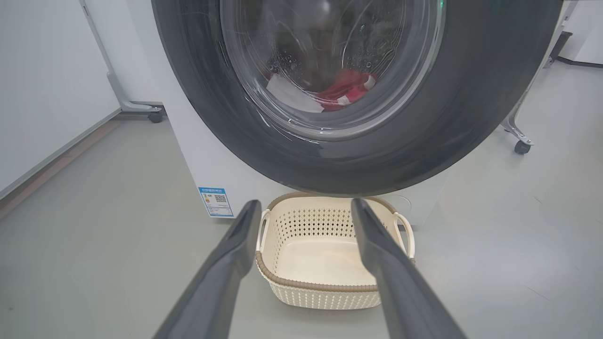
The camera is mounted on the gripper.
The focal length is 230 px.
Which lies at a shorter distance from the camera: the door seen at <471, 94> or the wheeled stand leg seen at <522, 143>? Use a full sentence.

Between the door seen at <471, 94> and the wheeled stand leg seen at <522, 143>, the one closer to the camera is the door.

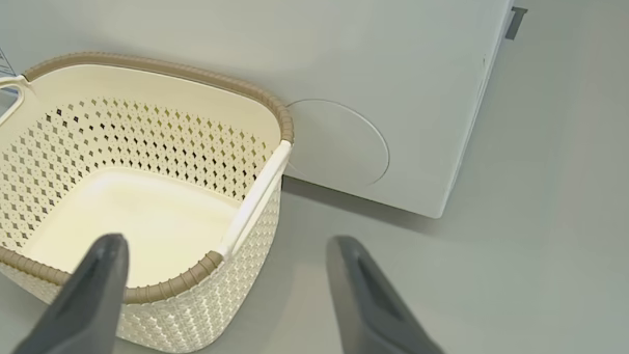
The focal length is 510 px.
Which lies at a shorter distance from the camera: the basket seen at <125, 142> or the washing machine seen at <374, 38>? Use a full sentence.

Between the basket seen at <125, 142> and the washing machine seen at <374, 38>, the one closer to the camera is the washing machine.

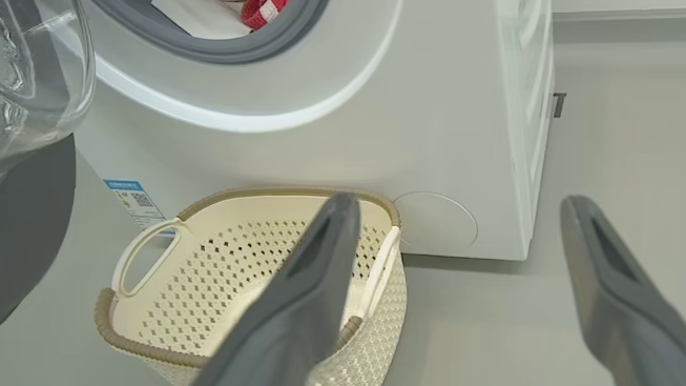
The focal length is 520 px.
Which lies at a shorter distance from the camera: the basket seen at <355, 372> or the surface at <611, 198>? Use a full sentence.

Between the basket seen at <355, 372> and the surface at <611, 198>, the one closer to the camera is the basket seen at <355, 372>.

